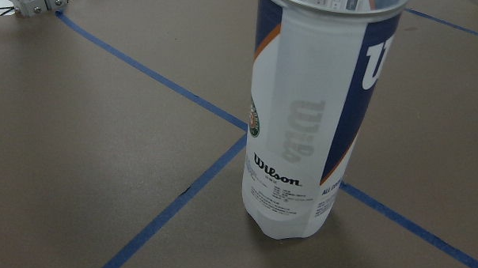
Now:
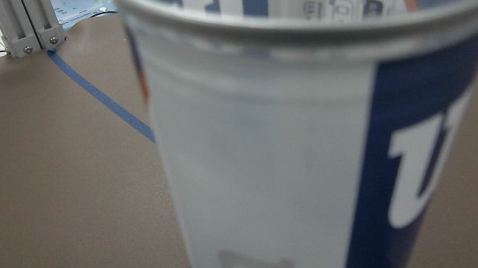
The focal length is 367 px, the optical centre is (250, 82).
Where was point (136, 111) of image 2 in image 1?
[148, 64]
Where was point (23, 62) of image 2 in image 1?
[32, 20]
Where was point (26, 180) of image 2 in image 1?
[72, 114]
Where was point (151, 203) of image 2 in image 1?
[177, 128]
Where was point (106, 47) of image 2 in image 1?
[107, 10]
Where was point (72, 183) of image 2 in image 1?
[111, 116]
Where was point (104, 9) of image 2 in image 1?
out of view
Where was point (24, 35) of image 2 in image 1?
out of view
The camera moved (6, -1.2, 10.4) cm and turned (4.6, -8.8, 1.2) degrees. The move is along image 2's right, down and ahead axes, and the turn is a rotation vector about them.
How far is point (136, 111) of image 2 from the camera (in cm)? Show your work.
Match in image 1: (148, 64)
Lens distortion: small
With the camera's turn undone = (148, 64) rotated by (-4.6, 8.8, -1.2) degrees = (207, 95)
Shift in x = 207 - 136 = 71 px
Pixels from centre = 207 - 250 = -43 px
Depth = (focal length × move right - pixels from centre × move ahead) / shift = (367 × 6 - (-43) × 10.4) / 71 = (2202 - (-447.2)) / 71 = 2649.2 / 71 = 37.3 cm
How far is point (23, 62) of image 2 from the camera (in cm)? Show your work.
Match in image 1: (32, 20)
Lens distortion: small
With the camera's turn undone = (32, 20) rotated by (-4.6, 8.8, -1.2) degrees = (103, 57)
Shift in x = 103 - 23 = 80 px
Pixels from centre = 103 - 250 = -147 px
Depth = (focal length × move right - pixels from centre × move ahead) / shift = (367 × 6 - (-147) × 10.4) / 80 = (2202 - (-1528.8)) / 80 = 3730.8 / 80 = 46.6 cm
